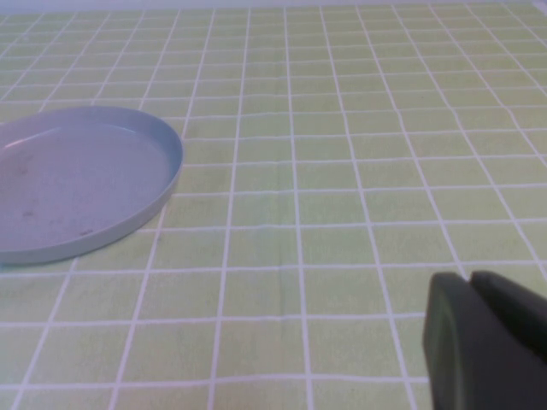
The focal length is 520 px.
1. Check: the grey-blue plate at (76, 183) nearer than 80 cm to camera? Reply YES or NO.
YES
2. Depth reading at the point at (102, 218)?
about 39.4 cm
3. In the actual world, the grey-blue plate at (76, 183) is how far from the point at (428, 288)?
about 28.9 cm
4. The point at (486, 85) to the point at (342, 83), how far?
about 15.0 cm
